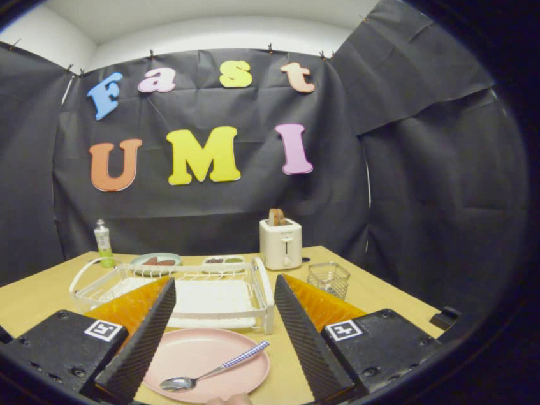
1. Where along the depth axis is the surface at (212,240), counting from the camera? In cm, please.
87.2
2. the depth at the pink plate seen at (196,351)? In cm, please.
21.7
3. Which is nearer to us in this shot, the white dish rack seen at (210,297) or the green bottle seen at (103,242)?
white dish rack
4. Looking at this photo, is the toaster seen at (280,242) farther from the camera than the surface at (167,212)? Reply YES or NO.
NO.
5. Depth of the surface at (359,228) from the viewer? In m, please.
1.035
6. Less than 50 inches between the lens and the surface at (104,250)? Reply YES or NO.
YES.
